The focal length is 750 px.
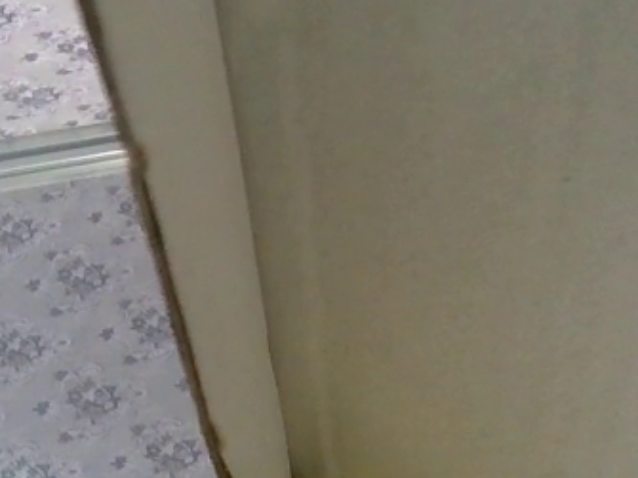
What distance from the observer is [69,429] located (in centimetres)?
64.6

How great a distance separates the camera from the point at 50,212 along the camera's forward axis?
71.3cm

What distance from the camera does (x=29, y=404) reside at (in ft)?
2.14

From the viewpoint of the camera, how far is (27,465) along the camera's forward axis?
0.64 metres

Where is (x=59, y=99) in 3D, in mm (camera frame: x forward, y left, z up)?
(654, 232, 124)

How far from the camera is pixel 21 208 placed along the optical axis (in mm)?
714

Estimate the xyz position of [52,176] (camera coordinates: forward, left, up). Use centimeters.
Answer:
(71.9, 26.2, 6.2)

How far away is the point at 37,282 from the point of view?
690 mm

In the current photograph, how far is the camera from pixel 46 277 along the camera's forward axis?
0.69 meters

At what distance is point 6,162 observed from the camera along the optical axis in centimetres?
70.7

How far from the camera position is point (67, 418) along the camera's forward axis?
25.57 inches
